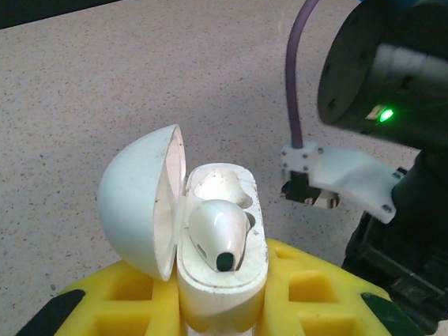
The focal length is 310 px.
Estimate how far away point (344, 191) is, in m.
0.195
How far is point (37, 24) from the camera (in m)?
0.479
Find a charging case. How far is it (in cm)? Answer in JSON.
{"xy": [148, 199], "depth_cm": 6.4}
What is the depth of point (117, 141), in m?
0.353
